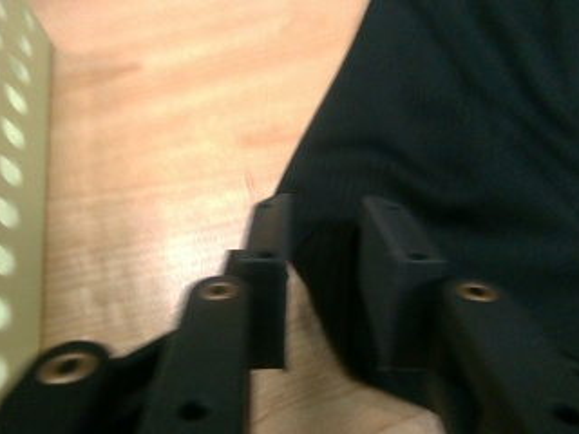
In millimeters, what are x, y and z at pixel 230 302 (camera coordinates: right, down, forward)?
(-10, 15, 67)

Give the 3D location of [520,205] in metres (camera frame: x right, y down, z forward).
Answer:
(0.076, -0.004, 0.129)

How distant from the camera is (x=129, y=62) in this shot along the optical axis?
0.568ft

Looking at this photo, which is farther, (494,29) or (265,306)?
(494,29)

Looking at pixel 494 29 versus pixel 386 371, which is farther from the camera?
pixel 494 29

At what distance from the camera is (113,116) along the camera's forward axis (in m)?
0.160

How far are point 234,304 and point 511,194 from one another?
108 mm

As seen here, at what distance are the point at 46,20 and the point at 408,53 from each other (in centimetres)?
17.2

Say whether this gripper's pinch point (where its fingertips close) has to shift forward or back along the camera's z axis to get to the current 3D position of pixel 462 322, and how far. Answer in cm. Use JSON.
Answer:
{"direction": "back", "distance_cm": 5.1}

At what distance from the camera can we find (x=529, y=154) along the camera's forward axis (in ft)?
0.453

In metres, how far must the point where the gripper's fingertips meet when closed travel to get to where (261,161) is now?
0.047

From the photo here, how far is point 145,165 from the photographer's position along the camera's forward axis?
0.149 m

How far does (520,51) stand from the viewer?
0.516ft

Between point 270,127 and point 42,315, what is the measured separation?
10.2 cm

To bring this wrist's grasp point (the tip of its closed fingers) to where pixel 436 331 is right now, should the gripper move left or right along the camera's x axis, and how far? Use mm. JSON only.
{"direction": "right", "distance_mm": 17}

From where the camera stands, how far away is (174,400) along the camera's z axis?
48mm

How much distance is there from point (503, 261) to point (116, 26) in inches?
7.47

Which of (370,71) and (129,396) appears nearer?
(129,396)

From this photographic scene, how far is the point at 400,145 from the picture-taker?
0.133 m

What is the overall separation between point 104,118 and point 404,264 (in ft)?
0.458

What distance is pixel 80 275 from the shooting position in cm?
13.1

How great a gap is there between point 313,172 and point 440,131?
0.158 ft

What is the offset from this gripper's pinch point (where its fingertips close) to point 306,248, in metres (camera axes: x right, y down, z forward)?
(-0.005, 0.001, -0.001)

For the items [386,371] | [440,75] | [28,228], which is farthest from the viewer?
[440,75]

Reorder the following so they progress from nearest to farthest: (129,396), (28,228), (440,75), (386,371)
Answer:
1. (129,396)
2. (386,371)
3. (28,228)
4. (440,75)

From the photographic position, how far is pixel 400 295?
2.96 inches

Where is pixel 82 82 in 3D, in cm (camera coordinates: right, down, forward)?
(-9.0, -5.9, 17.0)
